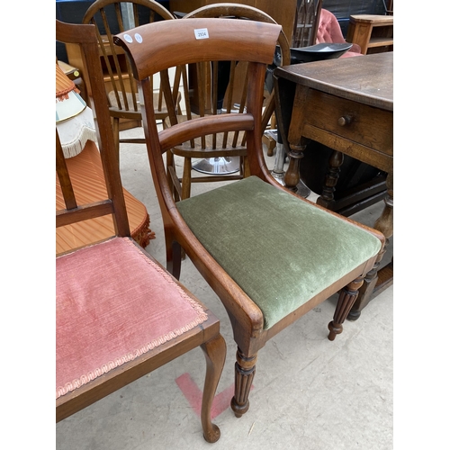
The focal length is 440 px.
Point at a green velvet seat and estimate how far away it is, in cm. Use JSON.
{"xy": [275, 241], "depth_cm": 110.2}
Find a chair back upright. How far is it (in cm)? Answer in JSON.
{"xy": [103, 141], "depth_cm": 102.6}
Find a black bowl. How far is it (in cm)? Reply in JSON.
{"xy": [306, 57], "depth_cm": 164.7}
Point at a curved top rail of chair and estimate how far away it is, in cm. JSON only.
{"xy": [197, 38], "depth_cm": 113.9}
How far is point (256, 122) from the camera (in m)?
1.33
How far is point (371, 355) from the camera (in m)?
1.45
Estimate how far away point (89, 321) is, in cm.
89.4
